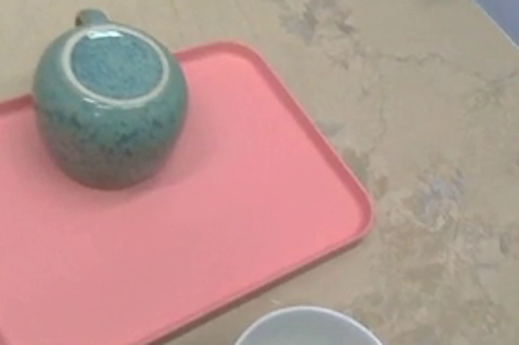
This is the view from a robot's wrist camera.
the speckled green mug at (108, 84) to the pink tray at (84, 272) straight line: 12.8 cm
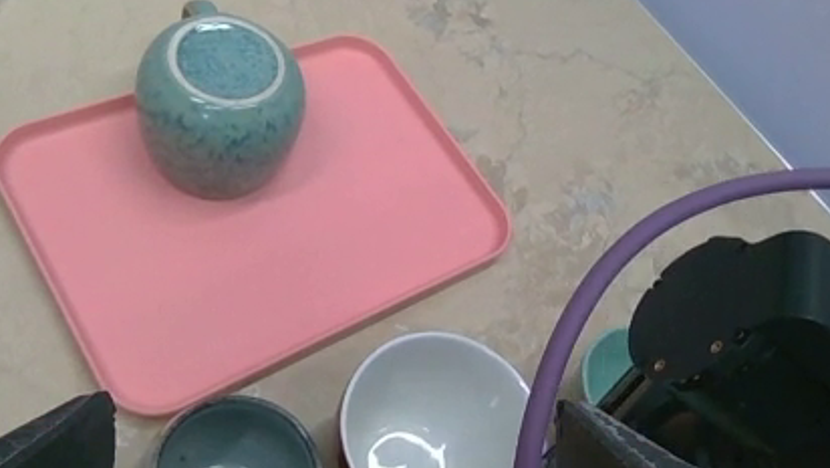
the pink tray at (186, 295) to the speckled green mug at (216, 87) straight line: 12.8 cm
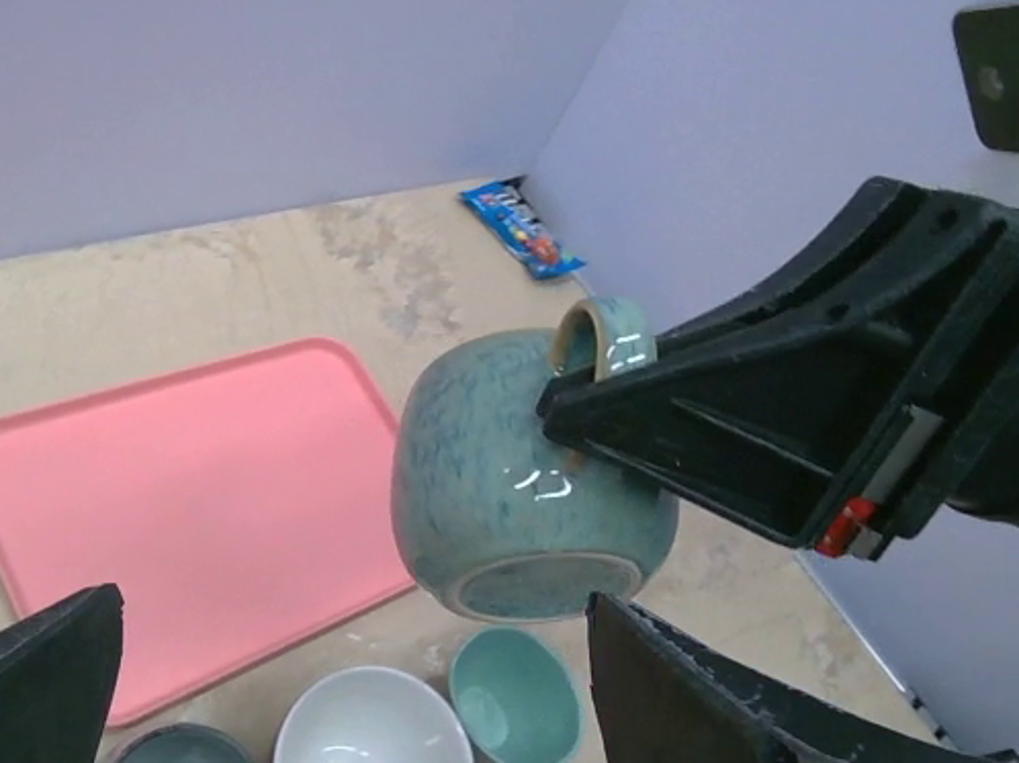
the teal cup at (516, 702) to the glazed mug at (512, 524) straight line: 32.0 cm
